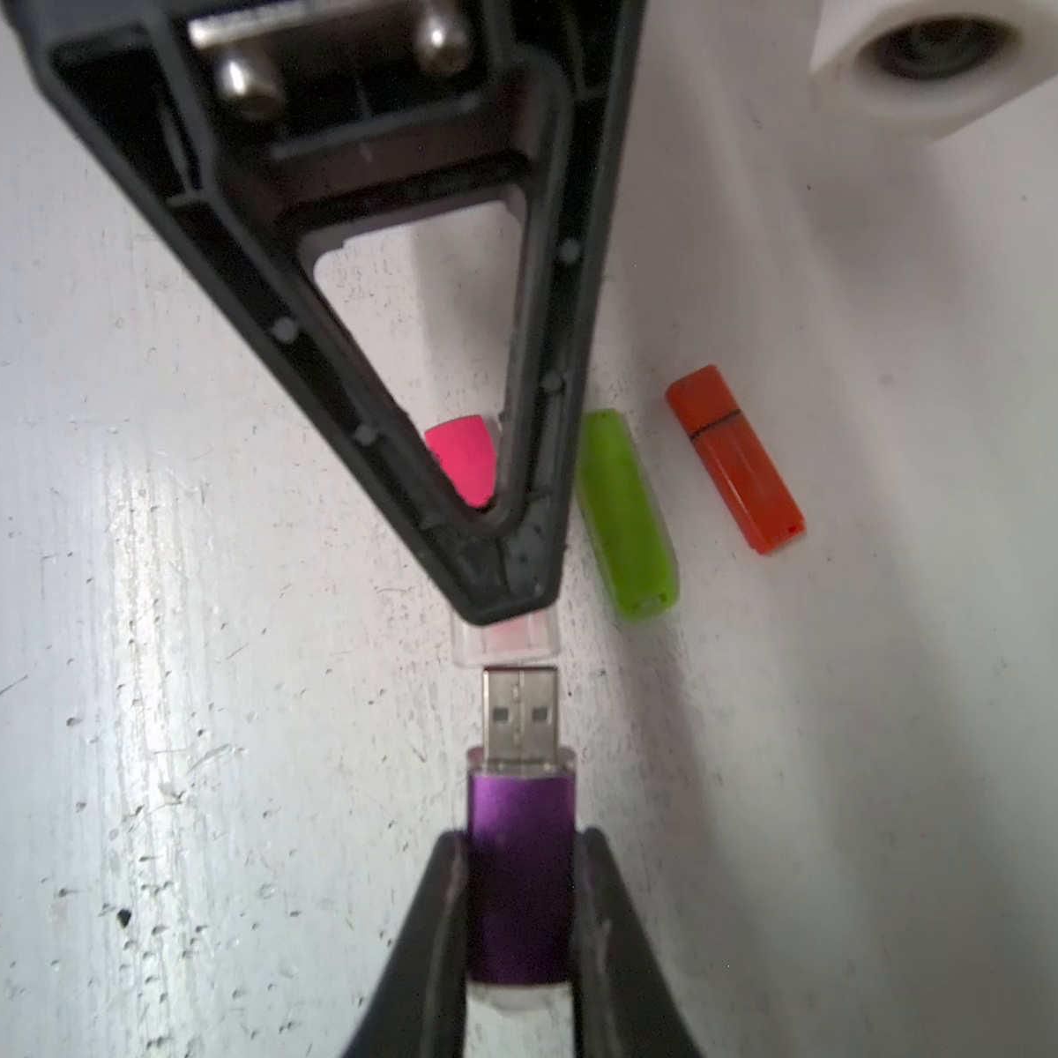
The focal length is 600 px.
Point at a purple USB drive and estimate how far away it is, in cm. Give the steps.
Location: (521, 780)
Opposite edges: (468, 827), (574, 827)
Apparent span = 574 - 468 = 106 px
Real span ≈ 1.6 cm
Depth = focal length * real span / apparent span = 600 * 1.6 / 106 = 9.1 cm
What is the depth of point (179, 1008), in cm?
14.0
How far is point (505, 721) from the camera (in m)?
0.093
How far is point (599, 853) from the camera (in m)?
0.087
